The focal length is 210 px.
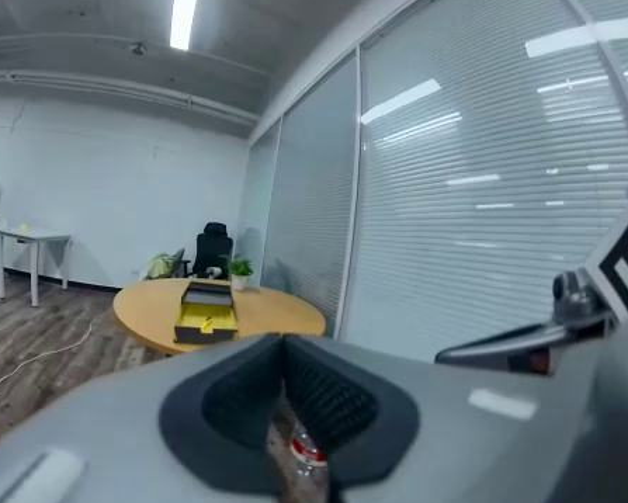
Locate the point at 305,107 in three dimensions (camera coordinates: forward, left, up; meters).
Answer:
(1.538, 0.034, 1.197)

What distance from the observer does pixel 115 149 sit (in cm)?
188.5

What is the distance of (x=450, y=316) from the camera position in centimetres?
66.6

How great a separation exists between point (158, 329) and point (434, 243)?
97.7 centimetres

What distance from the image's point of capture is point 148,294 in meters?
0.80

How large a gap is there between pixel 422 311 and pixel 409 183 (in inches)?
19.39

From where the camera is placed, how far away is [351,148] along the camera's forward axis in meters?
1.08

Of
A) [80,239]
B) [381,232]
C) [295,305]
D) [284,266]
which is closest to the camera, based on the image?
[381,232]

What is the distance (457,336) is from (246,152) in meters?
3.33

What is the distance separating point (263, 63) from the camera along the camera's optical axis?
227.4 centimetres

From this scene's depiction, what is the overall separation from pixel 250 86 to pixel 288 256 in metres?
2.71

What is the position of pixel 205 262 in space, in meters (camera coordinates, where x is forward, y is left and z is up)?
(2.625, 1.449, -0.167)

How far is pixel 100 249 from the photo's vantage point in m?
1.97

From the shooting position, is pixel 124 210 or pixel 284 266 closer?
pixel 284 266

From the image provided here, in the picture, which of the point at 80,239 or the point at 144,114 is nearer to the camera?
the point at 80,239

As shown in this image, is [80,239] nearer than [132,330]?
No

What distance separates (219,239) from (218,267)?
0.39m

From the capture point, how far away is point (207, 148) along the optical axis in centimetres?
262.5

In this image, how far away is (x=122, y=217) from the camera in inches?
82.69

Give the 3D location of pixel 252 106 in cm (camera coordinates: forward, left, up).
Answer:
(266.3, 87.2, 220.5)

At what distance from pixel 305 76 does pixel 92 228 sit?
10.440 feet

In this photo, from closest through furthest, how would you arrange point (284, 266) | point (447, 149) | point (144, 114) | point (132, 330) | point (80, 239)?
1. point (132, 330)
2. point (447, 149)
3. point (284, 266)
4. point (80, 239)
5. point (144, 114)

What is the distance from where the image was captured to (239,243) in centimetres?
266.3
